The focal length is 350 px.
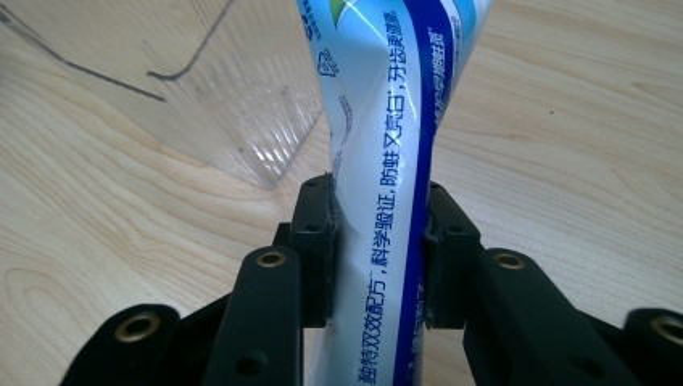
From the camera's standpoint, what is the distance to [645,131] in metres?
0.194

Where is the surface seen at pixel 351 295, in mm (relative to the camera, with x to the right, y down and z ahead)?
(2, 22, 76)

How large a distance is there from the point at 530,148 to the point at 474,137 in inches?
1.24

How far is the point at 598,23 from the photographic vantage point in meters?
0.227

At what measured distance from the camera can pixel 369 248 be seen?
0.241 ft

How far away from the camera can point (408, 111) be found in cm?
6.9

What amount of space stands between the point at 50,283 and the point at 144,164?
0.292 ft

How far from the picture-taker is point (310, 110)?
0.697ft

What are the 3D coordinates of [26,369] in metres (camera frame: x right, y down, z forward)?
(-0.173, 0.097, 0.192)

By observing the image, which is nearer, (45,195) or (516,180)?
(516,180)

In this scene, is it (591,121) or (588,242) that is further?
(591,121)

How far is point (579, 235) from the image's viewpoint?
0.178 m

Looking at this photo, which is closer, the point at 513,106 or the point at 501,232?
the point at 501,232

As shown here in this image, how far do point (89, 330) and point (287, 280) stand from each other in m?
0.195

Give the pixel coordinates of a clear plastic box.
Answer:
[242, 103]

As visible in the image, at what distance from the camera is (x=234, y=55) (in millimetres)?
132

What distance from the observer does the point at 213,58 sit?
12.2 centimetres

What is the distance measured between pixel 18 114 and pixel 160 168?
143 mm
